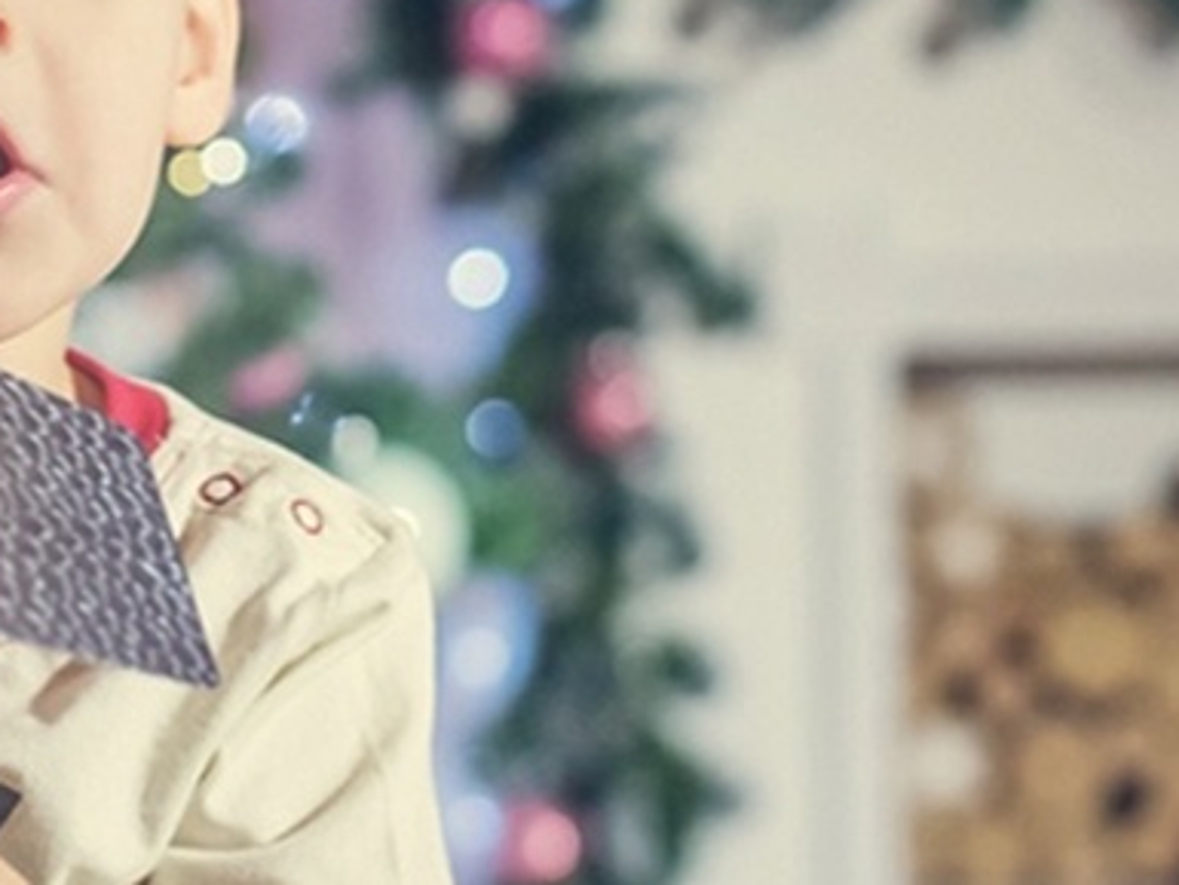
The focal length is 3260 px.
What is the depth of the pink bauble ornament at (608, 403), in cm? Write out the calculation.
Opposite edges: (612, 336), (612, 455)
Real span ≈ 10.7 cm
Span in pixels = 455 - 336 = 119 px
Depth = focal length × real span / span in pixels = 3260 × 10.7 / 119 = 293.1 cm
